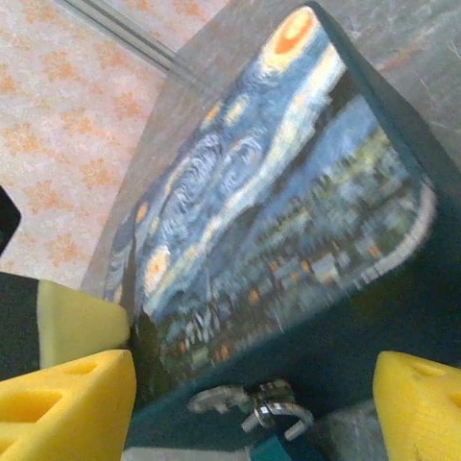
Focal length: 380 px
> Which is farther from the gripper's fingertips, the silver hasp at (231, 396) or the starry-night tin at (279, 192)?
starry-night tin
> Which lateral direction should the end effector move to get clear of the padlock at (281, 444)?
left
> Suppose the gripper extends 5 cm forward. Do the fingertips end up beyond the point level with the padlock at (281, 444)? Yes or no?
Yes
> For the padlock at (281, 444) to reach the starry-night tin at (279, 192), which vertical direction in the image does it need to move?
up
